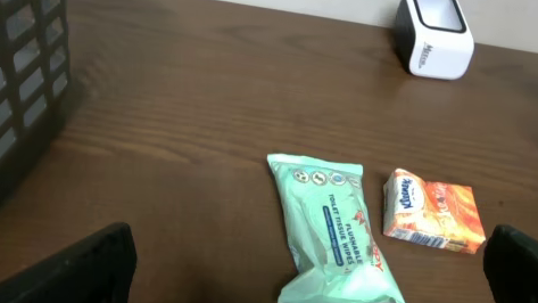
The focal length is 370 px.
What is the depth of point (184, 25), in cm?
49.1
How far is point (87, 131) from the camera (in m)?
0.318
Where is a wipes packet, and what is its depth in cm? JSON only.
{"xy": [344, 279], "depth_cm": 23.0}
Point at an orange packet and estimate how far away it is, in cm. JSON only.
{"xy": [430, 214], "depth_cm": 27.9}
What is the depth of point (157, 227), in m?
0.262
